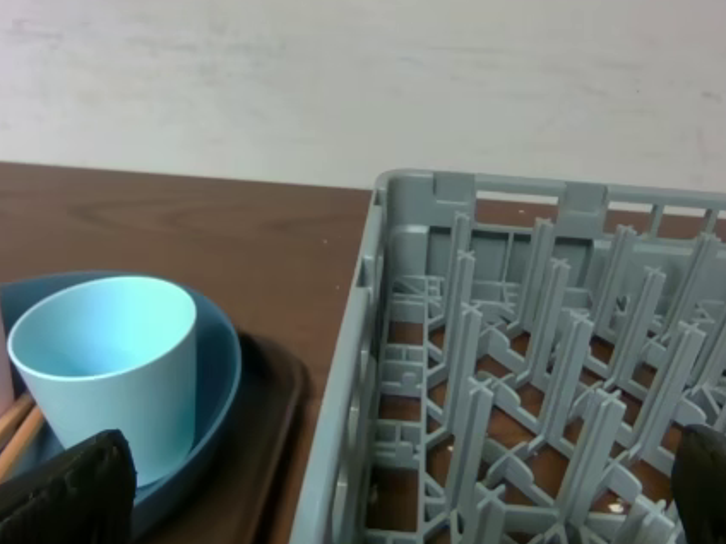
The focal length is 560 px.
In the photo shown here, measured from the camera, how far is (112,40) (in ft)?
1.871

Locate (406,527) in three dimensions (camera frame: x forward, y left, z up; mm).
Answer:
(258, -21, -120)

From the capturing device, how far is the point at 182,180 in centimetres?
62.3

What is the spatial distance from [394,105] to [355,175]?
0.088 m

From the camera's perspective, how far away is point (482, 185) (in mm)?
393

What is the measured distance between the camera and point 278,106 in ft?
1.922

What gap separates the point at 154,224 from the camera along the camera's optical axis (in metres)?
0.532

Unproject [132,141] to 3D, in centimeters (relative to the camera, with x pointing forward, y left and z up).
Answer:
(62.4, 25.3, 14.5)

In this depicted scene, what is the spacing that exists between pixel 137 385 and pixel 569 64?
19.19 inches

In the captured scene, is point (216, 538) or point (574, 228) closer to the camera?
point (216, 538)

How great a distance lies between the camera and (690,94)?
531mm

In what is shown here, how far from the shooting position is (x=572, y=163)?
57.9 centimetres

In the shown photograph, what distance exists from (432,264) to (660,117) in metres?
0.314

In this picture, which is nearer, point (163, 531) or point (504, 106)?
point (163, 531)

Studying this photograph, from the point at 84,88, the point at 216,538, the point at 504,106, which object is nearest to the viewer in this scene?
the point at 216,538

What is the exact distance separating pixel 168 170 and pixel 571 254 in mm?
451

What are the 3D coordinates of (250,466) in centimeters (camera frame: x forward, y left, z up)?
(28.9, 5.7, -10.0)

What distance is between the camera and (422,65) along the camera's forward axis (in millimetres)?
548

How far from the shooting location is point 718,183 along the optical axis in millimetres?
572

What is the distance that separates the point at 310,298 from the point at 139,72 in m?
0.332

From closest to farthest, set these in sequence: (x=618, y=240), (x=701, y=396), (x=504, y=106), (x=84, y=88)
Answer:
(x=701, y=396) → (x=618, y=240) → (x=504, y=106) → (x=84, y=88)

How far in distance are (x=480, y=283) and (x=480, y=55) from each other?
9.89 inches

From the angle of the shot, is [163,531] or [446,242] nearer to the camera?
[163,531]
